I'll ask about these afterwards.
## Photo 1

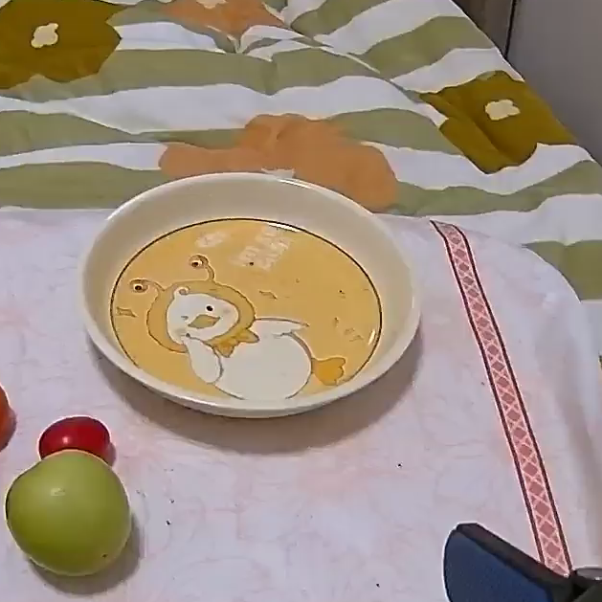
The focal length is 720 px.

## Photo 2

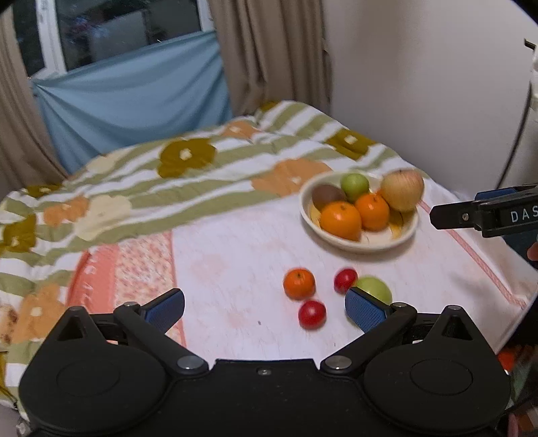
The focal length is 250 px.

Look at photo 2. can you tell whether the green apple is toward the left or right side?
Right.
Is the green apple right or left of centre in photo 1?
Left.
